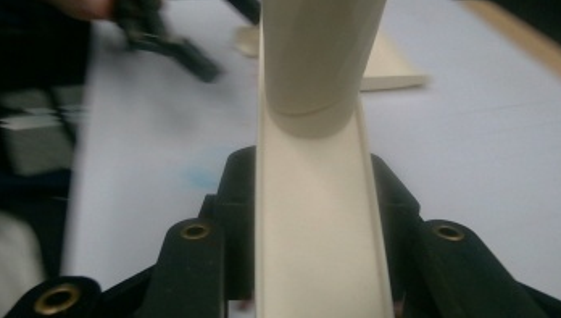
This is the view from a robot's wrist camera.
Query: How far are the surface at (179, 79) and the brush at (319, 239) from each other?
[a] 12 in
[b] 20 in
Result: [a]
Query: Between the surface at (139, 292) and the surface at (410, 84), what's the distance?
[a] 8 in
[b] 13 in
[c] 22 in
[d] 38 in
Result: [b]
Query: What is the depth separation between the brush at (319, 239) and the surface at (550, 244), the farther of the two?
[a] 7 in
[b] 5 in
Result: [a]
Query: What's the range from the camera to the surface at (139, 292)? Round it.
Result: 3 in
